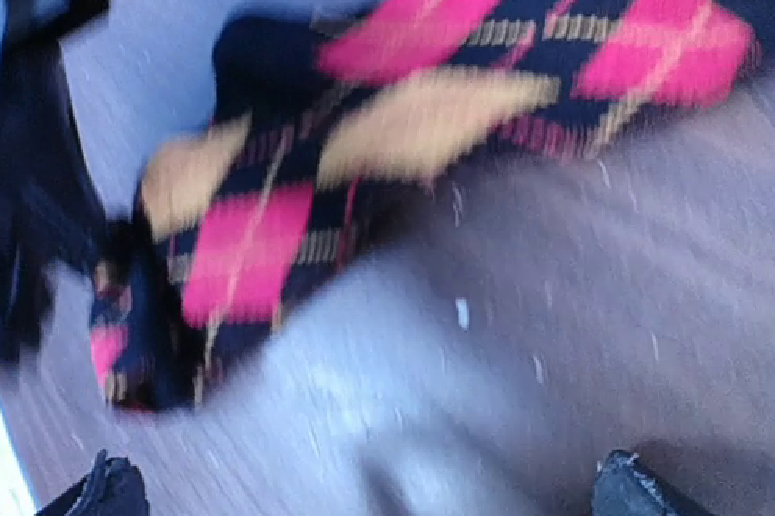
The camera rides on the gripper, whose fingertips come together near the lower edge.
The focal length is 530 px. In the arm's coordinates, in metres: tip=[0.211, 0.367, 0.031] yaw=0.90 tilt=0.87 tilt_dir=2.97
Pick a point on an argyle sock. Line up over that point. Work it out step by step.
Argyle sock: at (621, 7)
Spot straight below the gripper: (420, 475)
Error right in the image ≈ 0.062 m
Error up in the image ≈ 0.099 m
Image right, in the arm's axes = (cos(yaw), sin(yaw)) = (cos(0.90), sin(0.90)) = (0.622, 0.783)
Image up, in the arm's axes = (-sin(yaw), cos(yaw)) = (-0.783, 0.622)
Move = error right × image right + error up × image up = 0.062 × (0.622, 0.783) + 0.099 × (-0.783, 0.622) = (-0.039, 0.110) m
New position = tip + move = (0.211, 0.367) + (-0.039, 0.110) = (0.172, 0.477) m
Length of the move = √((-0.039)² + 0.110²) = 0.117 m
Lined up already (within 0.02 m)? 0.117 ≥ 0.02, so no
